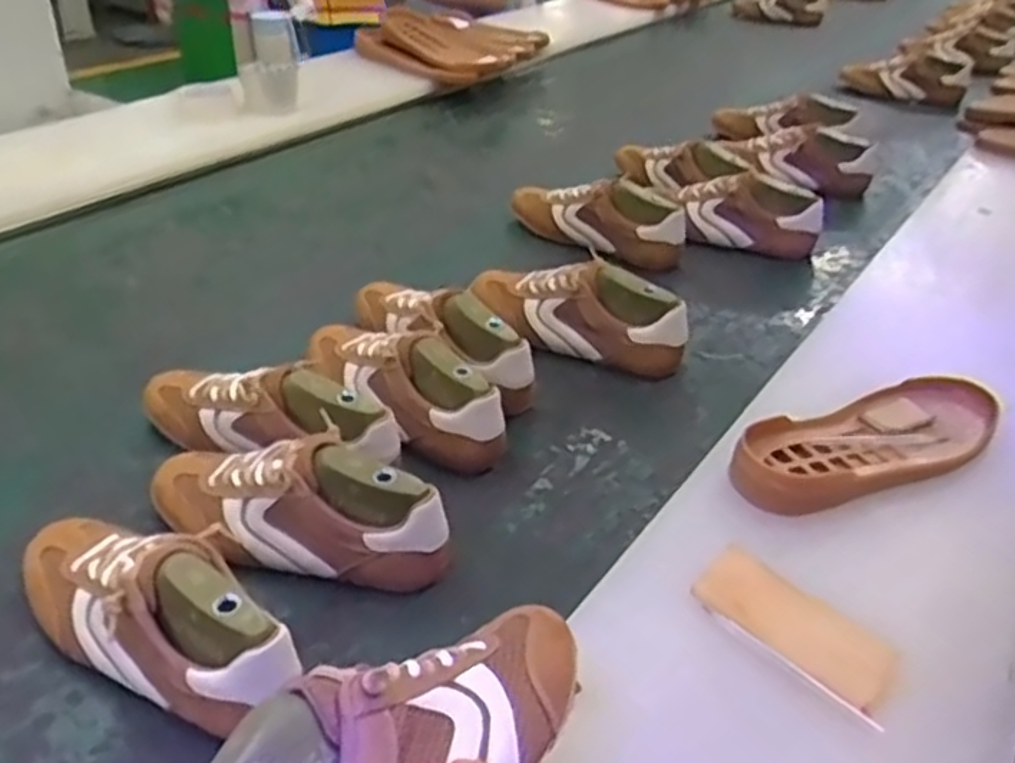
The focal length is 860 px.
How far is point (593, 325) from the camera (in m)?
0.84
